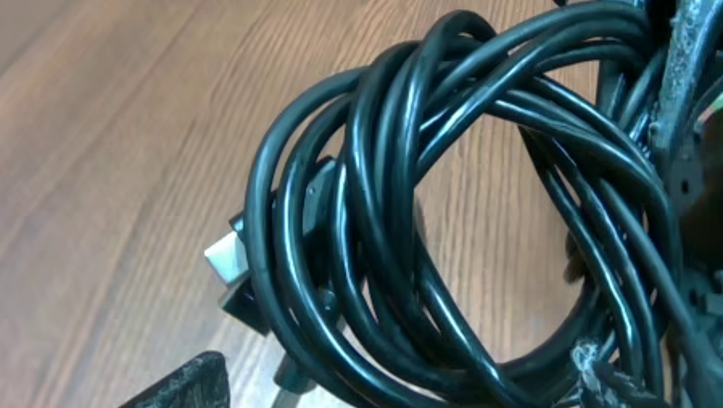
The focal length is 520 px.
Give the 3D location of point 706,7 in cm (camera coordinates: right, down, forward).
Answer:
(8.5, -4.9, 12.0)

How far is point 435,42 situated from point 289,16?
0.604m

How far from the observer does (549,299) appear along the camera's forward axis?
432 millimetres

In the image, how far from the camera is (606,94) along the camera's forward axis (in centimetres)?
13.1

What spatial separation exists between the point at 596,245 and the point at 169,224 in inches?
17.76

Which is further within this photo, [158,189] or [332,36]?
[332,36]

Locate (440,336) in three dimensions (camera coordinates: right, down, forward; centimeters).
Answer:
(1.7, 2.8, 11.1)

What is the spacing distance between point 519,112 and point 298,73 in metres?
0.522

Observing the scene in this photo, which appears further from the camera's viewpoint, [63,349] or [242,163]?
[242,163]

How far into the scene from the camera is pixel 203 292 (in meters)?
0.466

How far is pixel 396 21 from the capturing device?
64.7cm

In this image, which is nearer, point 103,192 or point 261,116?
point 103,192

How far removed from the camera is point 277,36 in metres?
0.647

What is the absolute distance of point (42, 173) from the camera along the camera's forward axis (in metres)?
0.556

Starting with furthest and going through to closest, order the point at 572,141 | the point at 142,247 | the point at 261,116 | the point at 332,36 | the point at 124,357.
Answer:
1. the point at 332,36
2. the point at 261,116
3. the point at 142,247
4. the point at 124,357
5. the point at 572,141

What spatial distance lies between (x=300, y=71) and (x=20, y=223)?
31.5 centimetres

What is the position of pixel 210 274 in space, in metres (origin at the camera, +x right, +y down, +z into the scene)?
(-0.131, 0.062, 0.475)

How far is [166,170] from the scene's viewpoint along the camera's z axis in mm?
544

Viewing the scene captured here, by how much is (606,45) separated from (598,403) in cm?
8.5

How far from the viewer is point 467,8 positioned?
2.135 feet

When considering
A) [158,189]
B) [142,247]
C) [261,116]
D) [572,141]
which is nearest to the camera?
[572,141]

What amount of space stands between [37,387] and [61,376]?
18mm

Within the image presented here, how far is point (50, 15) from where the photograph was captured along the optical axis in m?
0.694
